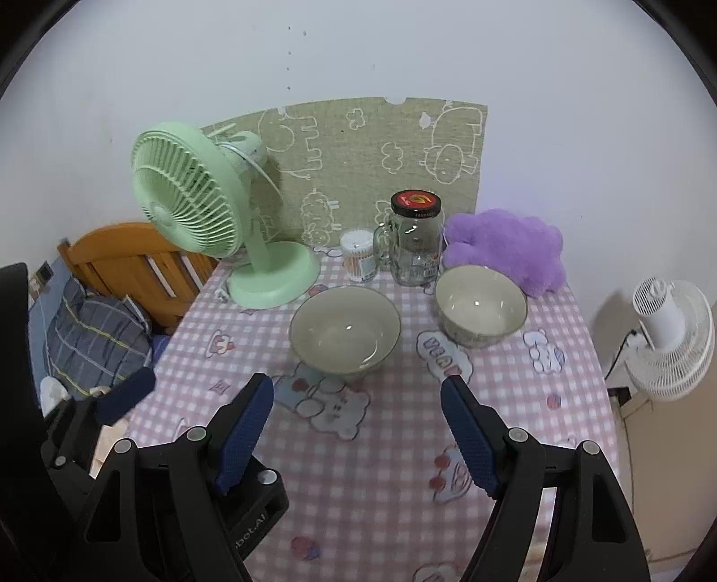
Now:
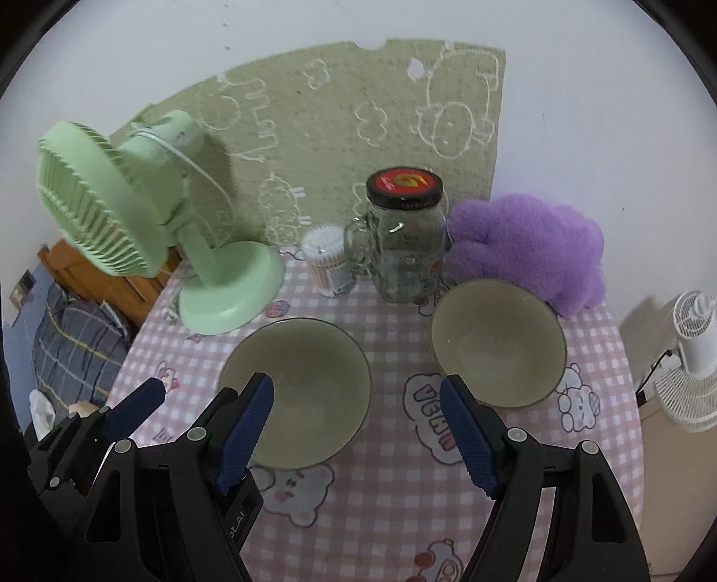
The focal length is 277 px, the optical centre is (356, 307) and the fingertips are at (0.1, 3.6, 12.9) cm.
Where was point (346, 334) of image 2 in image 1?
[384, 297]
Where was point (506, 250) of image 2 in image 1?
[485, 248]
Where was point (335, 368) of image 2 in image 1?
[375, 319]
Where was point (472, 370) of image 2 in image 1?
[463, 321]
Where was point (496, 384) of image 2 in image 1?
[478, 324]
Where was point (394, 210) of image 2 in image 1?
[409, 218]
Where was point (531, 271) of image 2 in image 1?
[504, 261]
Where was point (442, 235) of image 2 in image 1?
[440, 239]
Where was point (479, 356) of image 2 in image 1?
[468, 313]
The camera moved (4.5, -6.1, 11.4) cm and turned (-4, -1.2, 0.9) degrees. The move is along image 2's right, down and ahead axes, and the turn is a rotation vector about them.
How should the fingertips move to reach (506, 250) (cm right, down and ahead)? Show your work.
In image 1: (485, 248)
Lens distortion: too large to triangulate
Depth by eye ~ 26.8 cm
Right of the camera ~ 16.5 cm
Down from the camera ~ -6.2 cm
Offset = (right, down, depth) - fingertips = (16.5, -6.2, 26.8) - (0.1, 3.6, 12.9) = (16.4, -9.8, 13.9) cm
Between the fingers? no
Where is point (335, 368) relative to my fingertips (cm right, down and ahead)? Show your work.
In image 1: (375, 319)
Lens distortion: small
Without the rotation = (375, 319) rotated by (4, 1.2, -0.9) degrees = (381, 299)
Disparity in y = 299 - 368 = -69 px
Pixels from centre = 299 - 307 = -8 px
Depth = (focal length * move down - pixels from centre * move ahead) / disparity = (277 * (-6.1) - (-8) * 11.4) / (-69) = (-1689.7 - (-91.2)) / (-69) = -1598.5 / (-69) = 23.2 cm
Right of the camera ~ -1.7 cm
Down from the camera ~ 5.3 cm
Offset = (right, down, depth) - fingertips = (-1.7, 5.3, 23.2) - (0.1, 3.6, 12.9) = (-1.8, 1.7, 10.3) cm
Between the fingers? no
